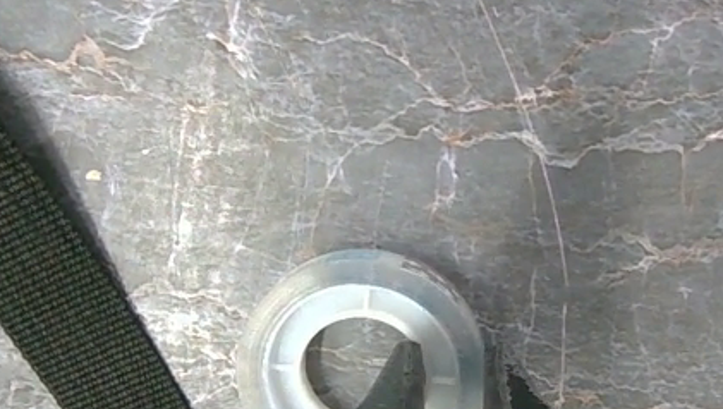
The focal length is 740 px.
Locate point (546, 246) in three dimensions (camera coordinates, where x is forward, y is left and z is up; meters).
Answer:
(0.142, -0.036, -0.008)

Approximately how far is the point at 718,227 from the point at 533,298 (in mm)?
38

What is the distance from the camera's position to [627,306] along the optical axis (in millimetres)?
141

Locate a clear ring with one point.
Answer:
(301, 330)

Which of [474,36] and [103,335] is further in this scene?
[103,335]

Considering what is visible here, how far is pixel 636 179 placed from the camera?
0.14 meters

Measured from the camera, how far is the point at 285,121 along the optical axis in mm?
146

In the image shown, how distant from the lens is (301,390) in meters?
0.15

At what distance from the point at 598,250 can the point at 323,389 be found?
6.4 centimetres

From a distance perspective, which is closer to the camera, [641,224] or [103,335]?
[641,224]

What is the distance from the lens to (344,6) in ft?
0.46

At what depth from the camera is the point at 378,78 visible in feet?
0.46

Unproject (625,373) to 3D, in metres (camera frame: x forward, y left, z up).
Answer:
(0.144, -0.054, -0.035)

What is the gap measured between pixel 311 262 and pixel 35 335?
0.200 feet

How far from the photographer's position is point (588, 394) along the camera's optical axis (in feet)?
0.48

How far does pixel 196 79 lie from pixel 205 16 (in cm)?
1.2

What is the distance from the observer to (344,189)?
0.15 meters
